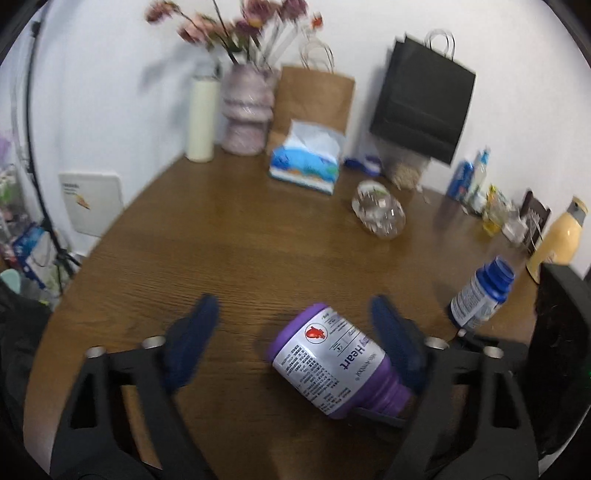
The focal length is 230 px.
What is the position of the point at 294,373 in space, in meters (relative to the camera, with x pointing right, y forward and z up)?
(0.001, 0.129, -0.091)

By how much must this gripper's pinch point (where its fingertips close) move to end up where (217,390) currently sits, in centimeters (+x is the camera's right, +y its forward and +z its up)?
(-5.7, 0.4, -8.2)

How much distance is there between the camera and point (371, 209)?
0.35 metres

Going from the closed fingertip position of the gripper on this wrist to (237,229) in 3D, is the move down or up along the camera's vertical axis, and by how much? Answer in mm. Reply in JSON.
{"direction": "up", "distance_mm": 42}

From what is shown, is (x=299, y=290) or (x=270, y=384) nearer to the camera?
(x=270, y=384)

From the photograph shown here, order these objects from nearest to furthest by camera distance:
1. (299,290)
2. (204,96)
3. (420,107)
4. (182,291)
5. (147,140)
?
(182,291) < (299,290) < (204,96) < (420,107) < (147,140)

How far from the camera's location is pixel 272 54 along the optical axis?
18.66 inches

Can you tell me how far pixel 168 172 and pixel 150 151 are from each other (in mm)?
345

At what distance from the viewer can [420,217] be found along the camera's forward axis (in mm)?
476

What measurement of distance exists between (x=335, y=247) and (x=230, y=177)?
0.25 metres

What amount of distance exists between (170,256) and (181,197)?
13.9cm

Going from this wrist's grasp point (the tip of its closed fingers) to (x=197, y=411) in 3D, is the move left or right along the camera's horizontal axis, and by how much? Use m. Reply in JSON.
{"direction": "left", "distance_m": 0.069}

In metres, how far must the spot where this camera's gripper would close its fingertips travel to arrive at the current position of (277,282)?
0.11

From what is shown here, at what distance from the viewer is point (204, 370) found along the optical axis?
144 mm

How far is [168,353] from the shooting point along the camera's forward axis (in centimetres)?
6.4

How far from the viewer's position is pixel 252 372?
154 mm

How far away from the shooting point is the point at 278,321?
19.9 cm

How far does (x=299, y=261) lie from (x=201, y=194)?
0.660ft

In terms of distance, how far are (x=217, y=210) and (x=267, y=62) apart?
1.520 ft

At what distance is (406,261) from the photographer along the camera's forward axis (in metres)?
0.32

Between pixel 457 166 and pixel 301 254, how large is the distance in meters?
0.79

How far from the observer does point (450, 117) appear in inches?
17.85

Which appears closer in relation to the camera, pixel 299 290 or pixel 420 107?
pixel 299 290

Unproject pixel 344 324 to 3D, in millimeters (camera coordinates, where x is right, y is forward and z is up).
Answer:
(34, 141, -60)

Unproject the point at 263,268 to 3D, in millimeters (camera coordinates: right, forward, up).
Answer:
(-33, 251, -38)

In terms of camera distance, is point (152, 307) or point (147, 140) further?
point (147, 140)

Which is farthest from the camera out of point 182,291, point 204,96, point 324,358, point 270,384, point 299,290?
point 204,96
